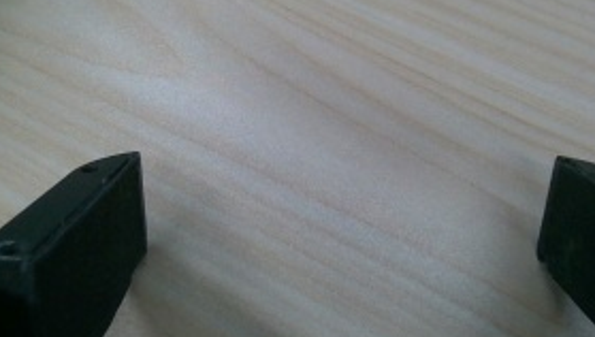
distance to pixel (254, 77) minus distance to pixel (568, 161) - 40 millimeters
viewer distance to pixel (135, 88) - 119 millimeters
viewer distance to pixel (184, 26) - 128 millimeters
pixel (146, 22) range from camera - 128 millimeters
